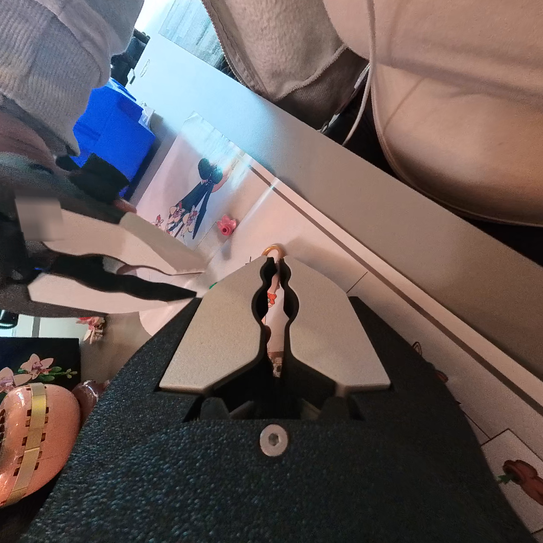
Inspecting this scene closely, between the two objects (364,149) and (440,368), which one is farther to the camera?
(364,149)

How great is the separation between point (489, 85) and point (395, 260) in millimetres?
99

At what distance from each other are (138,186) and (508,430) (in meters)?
0.409

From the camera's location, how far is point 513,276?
0.280 feet

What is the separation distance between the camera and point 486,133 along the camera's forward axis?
0.137 m

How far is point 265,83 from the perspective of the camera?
0.702ft

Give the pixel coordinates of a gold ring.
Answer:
(271, 249)

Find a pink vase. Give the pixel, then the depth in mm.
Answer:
(31, 446), 170 mm

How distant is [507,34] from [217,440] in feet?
0.507

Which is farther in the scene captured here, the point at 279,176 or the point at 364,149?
the point at 364,149

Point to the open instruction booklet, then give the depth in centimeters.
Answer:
(328,268), 13.1 centimeters

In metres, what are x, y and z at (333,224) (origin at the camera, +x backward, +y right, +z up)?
(-0.135, 0.036, 0.027)

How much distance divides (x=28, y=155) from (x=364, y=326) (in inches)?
8.44

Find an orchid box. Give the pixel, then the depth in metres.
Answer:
(31,366), 0.272 metres

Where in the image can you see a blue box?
(114,139)

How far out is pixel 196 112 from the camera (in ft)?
0.927

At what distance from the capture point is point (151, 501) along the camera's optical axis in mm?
42

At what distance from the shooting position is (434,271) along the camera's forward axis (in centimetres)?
10.1

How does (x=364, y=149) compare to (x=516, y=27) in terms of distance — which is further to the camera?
(x=364, y=149)

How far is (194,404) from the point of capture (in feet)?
0.198

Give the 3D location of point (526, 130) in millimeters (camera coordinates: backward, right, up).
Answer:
(-125, 135, 75)

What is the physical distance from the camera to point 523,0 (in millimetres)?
73
